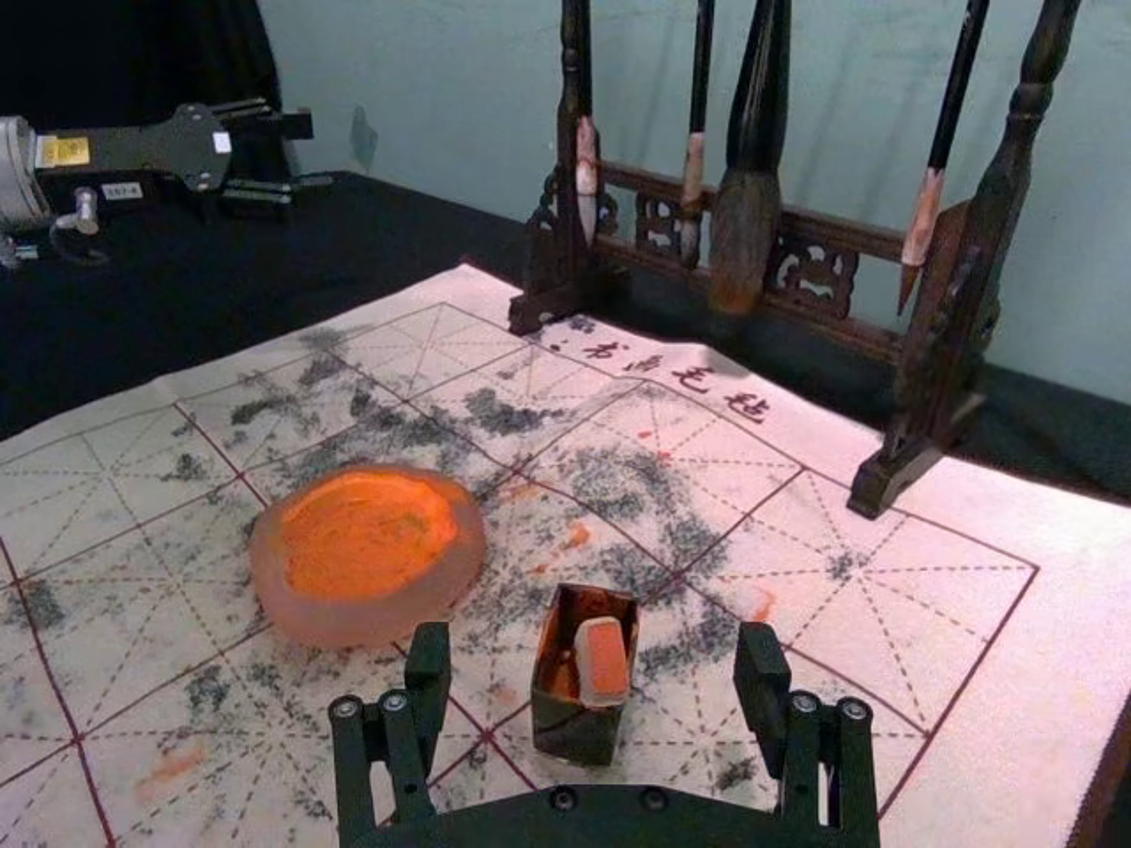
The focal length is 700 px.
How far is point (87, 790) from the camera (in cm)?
21.5
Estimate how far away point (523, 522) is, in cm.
30.7
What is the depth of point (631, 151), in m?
0.543
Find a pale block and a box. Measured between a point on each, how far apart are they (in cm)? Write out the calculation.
Pale block: at (601, 663), depth ≈ 18.2 cm
Box: at (575, 728), depth ≈ 19.9 cm
Offset across the image ≈ 2.6 cm
Depth offset = 19.9 − 18.2 = 1.7 cm
Straight-line distance = √(offset across the image² + depth offset²) = √(2.6² + 1.7²) = 3.1 cm
